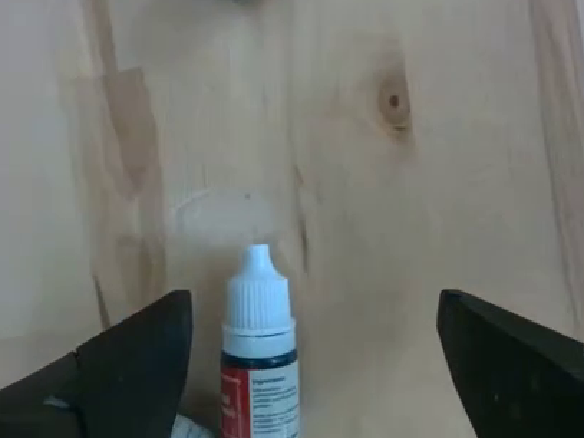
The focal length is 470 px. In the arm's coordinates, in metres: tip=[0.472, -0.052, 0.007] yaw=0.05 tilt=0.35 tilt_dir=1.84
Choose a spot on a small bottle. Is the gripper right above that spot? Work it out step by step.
Small bottle: at (260, 374)
Going straight down, the gripper lands at: (326, 307)
Offset right in the image ≈ -0.015 m
Offset up in the image ≈ -0.013 m
Image right, in the arm's axes = (cos(yaw), sin(yaw)) = (cos(0.05), sin(0.05)) = (0.999, 0.050)
Image up, in the arm's axes = (-sin(yaw), cos(yaw)) = (-0.050, 0.999)
Move = offset right × image right + offset up × image up = -0.015 × (0.999, 0.050) + (-0.013) × (-0.050, 0.999) = (-0.014, -0.014) m
New position = tip + move = (0.472, -0.052) + (-0.014, -0.014) = (0.458, -0.066) m
Distance to move = √((-0.014)² + (-0.014)²) = 0.01980 m
Lined up (within 0.02 m)? 0.01980 < 0.02, so yes
